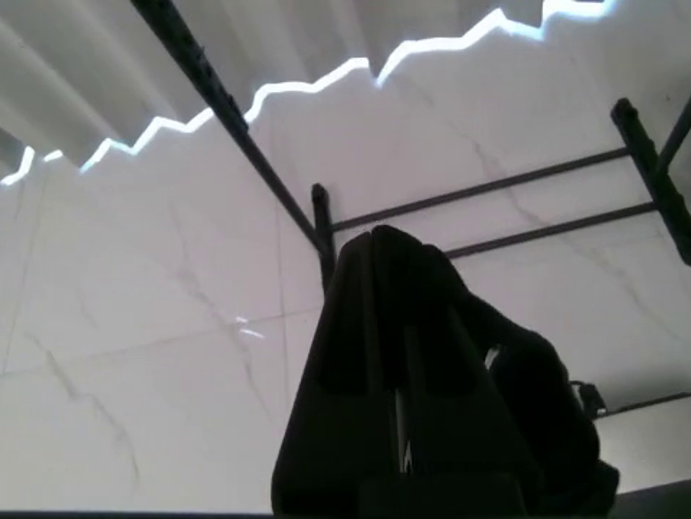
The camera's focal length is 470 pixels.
In the depth comparison of pixel (176, 169) and pixel (495, 162), the closer one is pixel (495, 162).
Straight-line distance, pixel (176, 169) to pixel (239, 42): 0.4 meters.
Relative to the camera, pixel (288, 124) sits at a depth of 1.3 meters.
Comparing pixel (412, 75) and pixel (304, 317), the more distant object is pixel (412, 75).
Measured in 3D, the distance from pixel (75, 374) to pixel (495, 162) is 1.1 meters.
The distance from the camera to pixel (239, 42) is 1.2 meters.
The actual distance between pixel (412, 75) and pixel (304, 317) is close to 0.7 meters.
Along the camera's viewing axis, pixel (75, 374) is 1.1 meters out.
